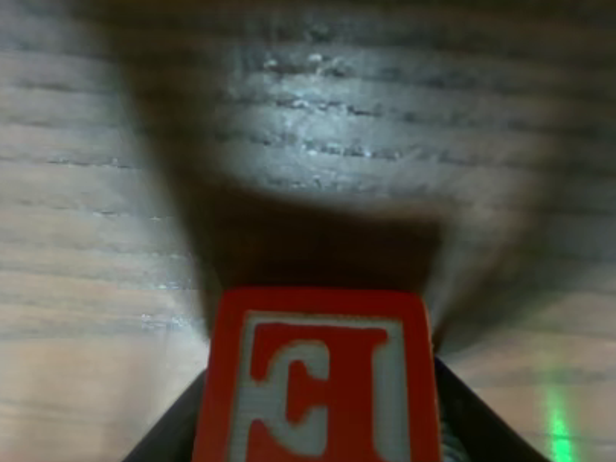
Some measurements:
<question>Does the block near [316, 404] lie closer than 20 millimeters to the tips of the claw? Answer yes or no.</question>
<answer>no</answer>
